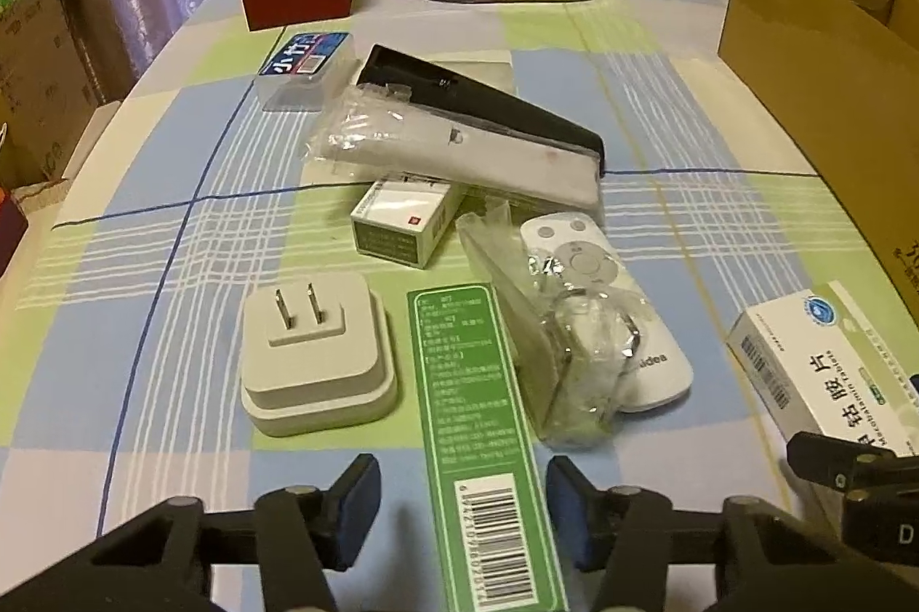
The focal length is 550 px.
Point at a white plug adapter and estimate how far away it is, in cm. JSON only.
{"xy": [318, 364], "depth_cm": 19.9}
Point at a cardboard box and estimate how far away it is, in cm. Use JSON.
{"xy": [39, 91], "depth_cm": 77.4}
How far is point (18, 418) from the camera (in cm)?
21.2
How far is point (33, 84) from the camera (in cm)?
74.9
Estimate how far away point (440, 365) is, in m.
0.166
